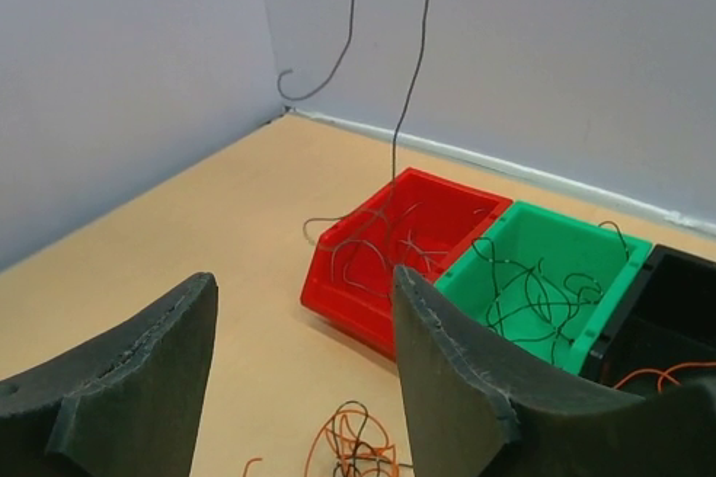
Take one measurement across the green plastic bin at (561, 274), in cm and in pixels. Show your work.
Real span ≈ 11.6 cm
Opposite edges: (485, 235), (613, 311)
Span in the image = √((613 - 485)² + (311 - 235)²) = 149 px
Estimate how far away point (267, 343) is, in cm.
53.0
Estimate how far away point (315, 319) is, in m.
0.547
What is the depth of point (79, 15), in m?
0.703
